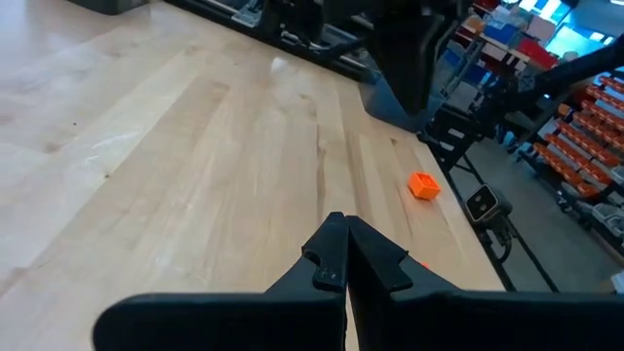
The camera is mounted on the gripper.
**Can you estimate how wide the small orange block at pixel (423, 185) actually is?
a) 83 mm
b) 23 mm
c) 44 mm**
c

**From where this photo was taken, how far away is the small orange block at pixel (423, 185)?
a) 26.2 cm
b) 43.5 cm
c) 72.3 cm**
b

